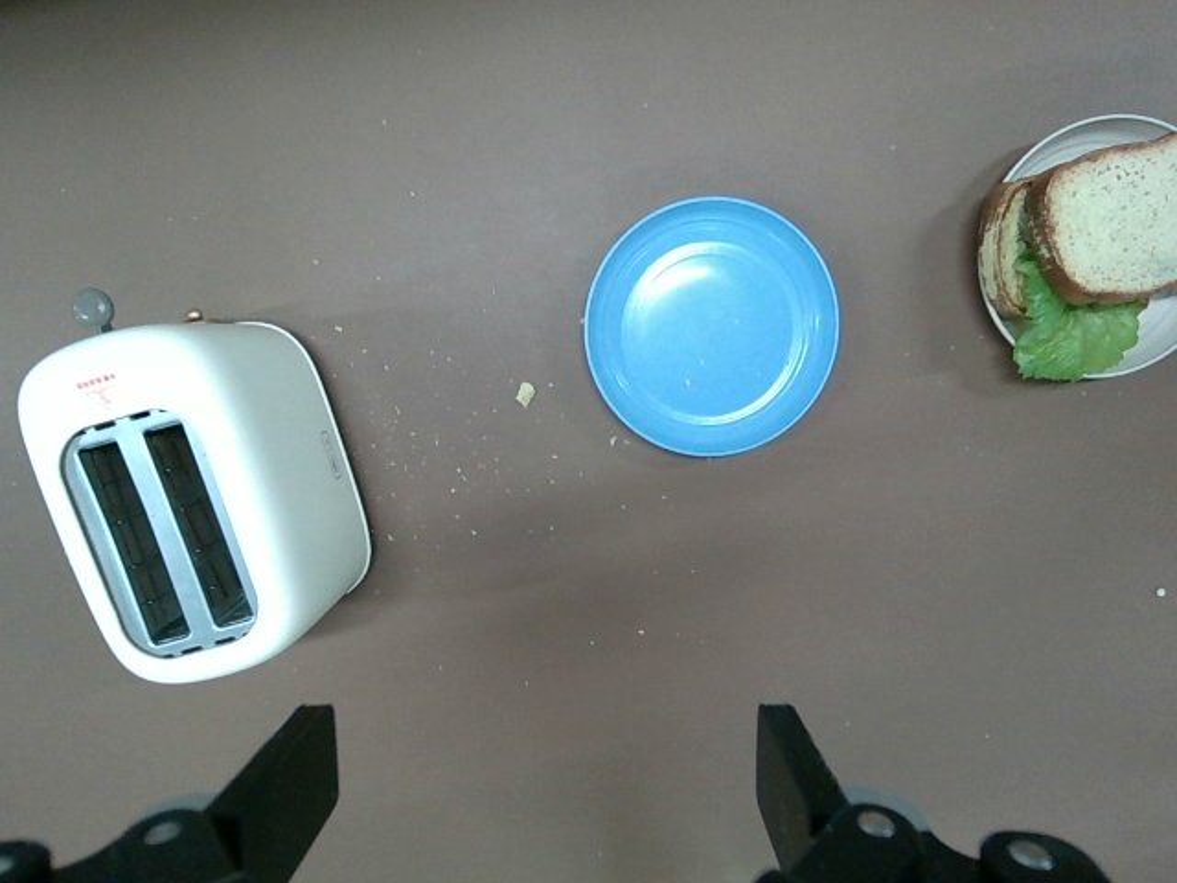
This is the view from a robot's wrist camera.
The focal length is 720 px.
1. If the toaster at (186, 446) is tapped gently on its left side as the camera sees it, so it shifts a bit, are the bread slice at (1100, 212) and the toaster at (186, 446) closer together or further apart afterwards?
closer together
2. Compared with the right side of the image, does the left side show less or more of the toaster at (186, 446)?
more
